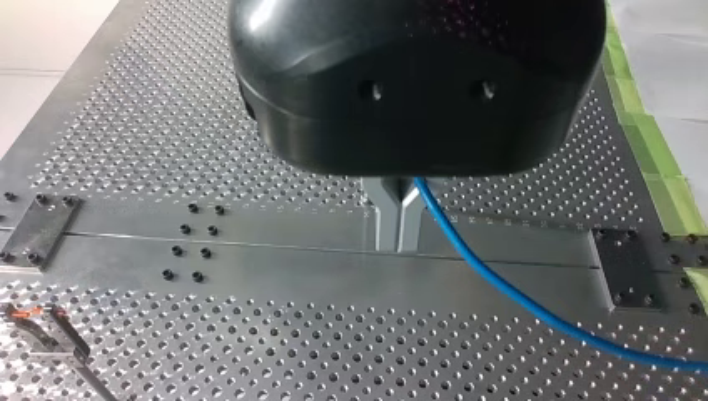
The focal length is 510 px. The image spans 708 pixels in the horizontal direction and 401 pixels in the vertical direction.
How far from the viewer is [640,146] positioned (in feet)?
2.161

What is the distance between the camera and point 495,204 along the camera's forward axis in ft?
1.938

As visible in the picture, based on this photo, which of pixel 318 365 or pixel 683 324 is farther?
pixel 683 324

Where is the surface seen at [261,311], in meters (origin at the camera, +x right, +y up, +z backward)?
(-0.096, -0.093, -0.495)

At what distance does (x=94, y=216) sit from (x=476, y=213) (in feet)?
1.410

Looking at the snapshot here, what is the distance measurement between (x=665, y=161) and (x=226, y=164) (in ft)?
1.801

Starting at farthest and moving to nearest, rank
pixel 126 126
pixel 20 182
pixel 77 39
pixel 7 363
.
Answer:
1. pixel 77 39
2. pixel 126 126
3. pixel 20 182
4. pixel 7 363

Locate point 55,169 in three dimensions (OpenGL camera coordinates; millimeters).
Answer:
(-366, 56, -613)

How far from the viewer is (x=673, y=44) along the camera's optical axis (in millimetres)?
825

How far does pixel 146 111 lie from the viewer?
687 mm

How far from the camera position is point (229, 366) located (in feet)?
1.500

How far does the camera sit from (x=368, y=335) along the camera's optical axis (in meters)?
0.480

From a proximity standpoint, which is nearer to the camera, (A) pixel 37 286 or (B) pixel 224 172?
(A) pixel 37 286

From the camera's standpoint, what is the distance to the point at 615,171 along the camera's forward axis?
0.630 metres

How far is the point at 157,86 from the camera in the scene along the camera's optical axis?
0.724 m

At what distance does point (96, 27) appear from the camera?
905 mm

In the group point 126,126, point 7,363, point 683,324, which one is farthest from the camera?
point 126,126

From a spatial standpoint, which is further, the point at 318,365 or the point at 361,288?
the point at 361,288

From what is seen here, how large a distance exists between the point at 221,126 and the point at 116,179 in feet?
0.481

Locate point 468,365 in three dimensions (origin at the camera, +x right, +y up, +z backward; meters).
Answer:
(0.100, -0.137, -0.467)

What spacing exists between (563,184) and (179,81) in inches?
21.34

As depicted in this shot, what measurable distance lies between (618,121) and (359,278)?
43.4 cm

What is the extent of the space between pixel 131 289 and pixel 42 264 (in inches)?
3.95
